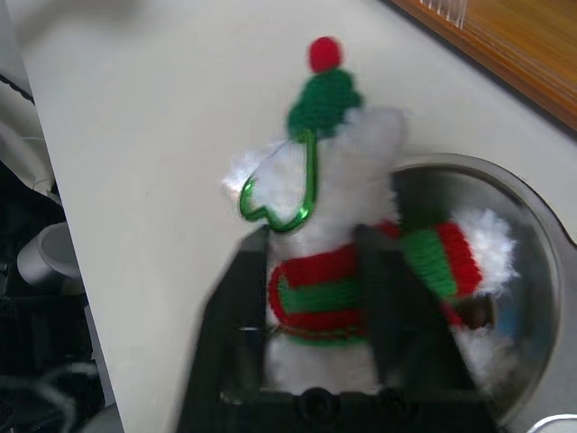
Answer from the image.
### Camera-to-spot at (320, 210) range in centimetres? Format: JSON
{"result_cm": 10}

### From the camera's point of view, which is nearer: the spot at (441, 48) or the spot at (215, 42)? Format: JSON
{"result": "spot at (441, 48)"}

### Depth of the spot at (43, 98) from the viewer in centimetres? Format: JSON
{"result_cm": 31}

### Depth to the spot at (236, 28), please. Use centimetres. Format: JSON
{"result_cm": 29}

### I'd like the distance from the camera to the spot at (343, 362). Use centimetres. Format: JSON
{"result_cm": 11}

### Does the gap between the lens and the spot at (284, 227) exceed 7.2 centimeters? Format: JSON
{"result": true}

